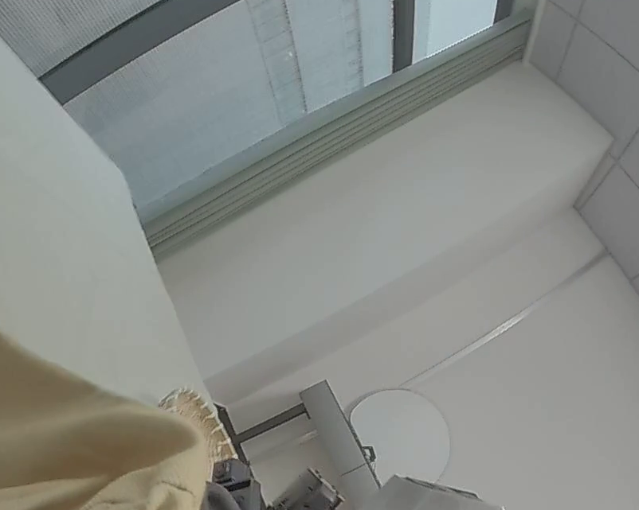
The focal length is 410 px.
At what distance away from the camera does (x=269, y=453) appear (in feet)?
8.186

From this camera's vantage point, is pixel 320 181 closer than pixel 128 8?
No

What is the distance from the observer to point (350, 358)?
106.80 inches

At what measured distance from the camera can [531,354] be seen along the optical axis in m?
2.711

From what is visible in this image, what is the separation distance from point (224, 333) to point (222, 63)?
1300 mm

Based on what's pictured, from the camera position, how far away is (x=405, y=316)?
2.806 m

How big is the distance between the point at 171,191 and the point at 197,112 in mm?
437

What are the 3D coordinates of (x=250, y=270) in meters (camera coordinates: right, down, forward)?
(-0.356, 0.083, 2.173)

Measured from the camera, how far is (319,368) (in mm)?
2689

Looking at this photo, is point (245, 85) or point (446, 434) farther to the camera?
point (446, 434)

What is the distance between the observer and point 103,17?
1247 mm

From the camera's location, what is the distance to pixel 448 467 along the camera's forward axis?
2475 millimetres

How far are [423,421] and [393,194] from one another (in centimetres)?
139.4

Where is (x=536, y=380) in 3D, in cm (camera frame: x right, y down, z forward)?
(145.2, 77.9, 265.0)

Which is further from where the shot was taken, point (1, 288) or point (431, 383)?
point (431, 383)

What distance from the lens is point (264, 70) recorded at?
183.3cm

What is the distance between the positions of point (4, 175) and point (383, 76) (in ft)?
7.324

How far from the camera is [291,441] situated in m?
2.517

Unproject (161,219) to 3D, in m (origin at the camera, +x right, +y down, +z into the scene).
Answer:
(-0.775, -0.182, 1.955)

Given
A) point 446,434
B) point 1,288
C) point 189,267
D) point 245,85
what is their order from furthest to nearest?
point 446,434, point 189,267, point 245,85, point 1,288

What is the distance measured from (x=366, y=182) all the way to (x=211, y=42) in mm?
1140

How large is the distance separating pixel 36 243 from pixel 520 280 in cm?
297.7

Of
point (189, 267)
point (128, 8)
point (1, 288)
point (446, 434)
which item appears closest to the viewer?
point (1, 288)
